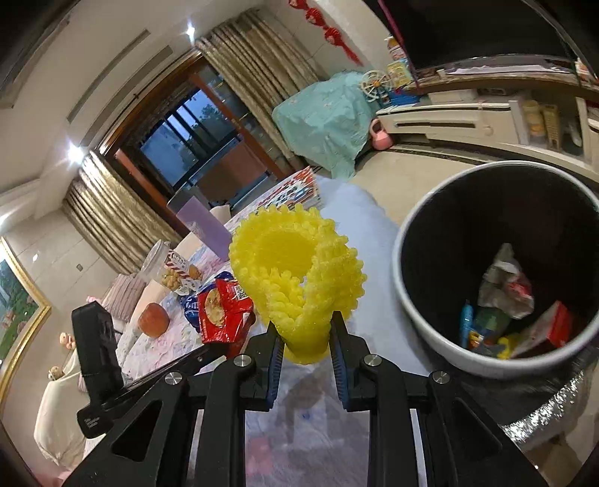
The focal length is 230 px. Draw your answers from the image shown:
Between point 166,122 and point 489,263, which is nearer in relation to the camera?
point 489,263

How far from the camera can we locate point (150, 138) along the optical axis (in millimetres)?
2922

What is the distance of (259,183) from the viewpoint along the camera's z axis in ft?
12.13

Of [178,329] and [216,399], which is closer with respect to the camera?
[216,399]

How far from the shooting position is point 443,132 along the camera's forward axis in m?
1.02

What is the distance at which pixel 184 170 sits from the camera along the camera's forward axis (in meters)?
3.43

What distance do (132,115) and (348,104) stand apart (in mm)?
2493

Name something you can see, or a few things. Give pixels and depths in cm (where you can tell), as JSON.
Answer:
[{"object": "red wrapper", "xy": [222, 311]}, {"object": "yellow foam fruit net", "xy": [295, 277]}, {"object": "white trash bin", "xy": [411, 299], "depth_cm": 15.2}]

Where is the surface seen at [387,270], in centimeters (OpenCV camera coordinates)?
(7.4, 1.1, 19.6)

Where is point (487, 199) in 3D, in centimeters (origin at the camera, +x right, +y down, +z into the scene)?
(19.0, -6.1, 17.7)

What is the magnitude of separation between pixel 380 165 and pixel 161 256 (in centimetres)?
155.9

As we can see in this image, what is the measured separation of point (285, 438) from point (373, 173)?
1665 millimetres

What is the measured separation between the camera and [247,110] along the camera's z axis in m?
2.31

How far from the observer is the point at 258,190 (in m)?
3.40

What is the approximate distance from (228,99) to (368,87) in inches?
69.35

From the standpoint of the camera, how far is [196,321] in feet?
1.07

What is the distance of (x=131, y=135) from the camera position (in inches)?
85.08

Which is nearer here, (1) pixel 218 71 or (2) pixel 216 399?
(2) pixel 216 399
